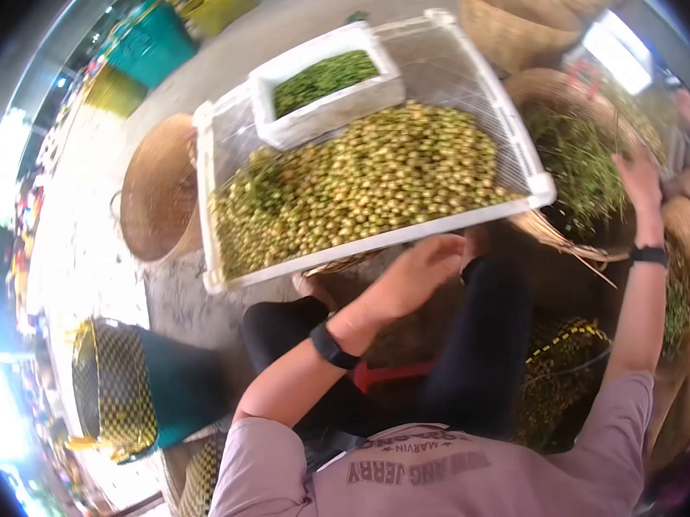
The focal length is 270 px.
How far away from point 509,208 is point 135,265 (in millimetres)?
2227

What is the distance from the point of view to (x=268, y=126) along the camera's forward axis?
52.0 centimetres

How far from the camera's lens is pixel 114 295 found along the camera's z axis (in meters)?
1.649

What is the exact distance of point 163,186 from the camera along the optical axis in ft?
3.610

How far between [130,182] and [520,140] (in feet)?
4.918

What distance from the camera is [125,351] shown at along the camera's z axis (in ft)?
2.193

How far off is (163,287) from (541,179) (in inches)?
75.33

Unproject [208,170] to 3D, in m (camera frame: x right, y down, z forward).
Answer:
(-0.399, -0.259, 0.673)

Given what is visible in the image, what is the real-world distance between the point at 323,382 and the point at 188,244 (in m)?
0.722

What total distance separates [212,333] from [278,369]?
112.9 cm

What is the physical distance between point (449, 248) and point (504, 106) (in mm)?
407

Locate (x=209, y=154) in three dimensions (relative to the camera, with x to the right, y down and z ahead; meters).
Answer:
(-0.409, -0.316, 0.679)

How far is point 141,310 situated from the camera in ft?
4.868

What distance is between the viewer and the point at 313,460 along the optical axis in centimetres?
35.2

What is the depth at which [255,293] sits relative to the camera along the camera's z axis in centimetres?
113.9

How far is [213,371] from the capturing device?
120.0 centimetres

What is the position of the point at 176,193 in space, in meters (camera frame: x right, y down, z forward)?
(-0.921, -0.361, 1.208)

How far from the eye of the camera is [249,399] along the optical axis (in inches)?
11.48
